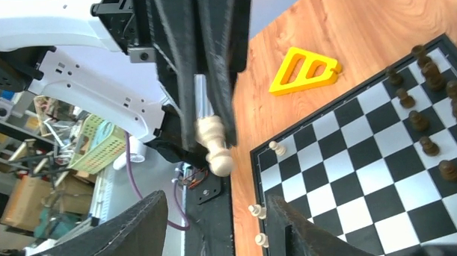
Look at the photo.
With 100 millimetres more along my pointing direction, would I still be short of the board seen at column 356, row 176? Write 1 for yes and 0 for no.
1
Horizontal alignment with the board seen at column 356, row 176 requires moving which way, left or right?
Right
